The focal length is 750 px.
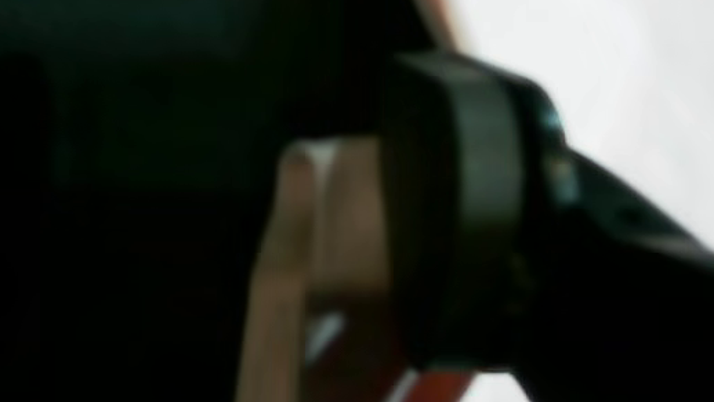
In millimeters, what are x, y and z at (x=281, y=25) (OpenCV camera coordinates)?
(-15, -34, 142)

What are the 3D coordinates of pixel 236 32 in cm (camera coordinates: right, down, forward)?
(-2.3, -3.2, 13.9)

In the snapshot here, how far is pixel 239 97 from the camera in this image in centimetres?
14.1

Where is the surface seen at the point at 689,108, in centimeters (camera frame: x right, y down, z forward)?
(6.6, -1.9, 16.5)

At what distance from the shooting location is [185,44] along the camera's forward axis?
0.447ft

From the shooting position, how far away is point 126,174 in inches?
5.39

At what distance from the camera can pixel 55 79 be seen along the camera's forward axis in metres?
0.13

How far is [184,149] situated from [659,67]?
98 mm

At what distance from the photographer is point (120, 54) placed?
0.435 ft

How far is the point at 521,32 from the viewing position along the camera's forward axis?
0.501ft

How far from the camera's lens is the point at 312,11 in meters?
0.14

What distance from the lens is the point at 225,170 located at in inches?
5.56

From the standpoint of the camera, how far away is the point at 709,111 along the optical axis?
0.544ft
